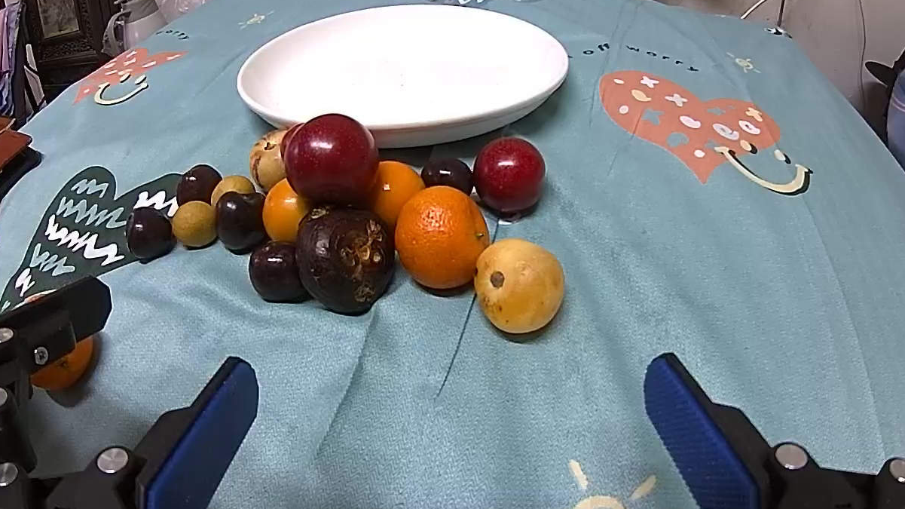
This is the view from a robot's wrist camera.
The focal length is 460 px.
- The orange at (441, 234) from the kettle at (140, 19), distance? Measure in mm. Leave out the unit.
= 1060
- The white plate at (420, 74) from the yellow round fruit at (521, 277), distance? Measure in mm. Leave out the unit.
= 244
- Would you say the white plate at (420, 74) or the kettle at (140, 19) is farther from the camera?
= kettle
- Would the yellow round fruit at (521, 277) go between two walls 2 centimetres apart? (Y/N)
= N
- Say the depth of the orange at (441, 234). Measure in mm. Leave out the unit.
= 189
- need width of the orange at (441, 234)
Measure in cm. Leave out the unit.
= 3.8
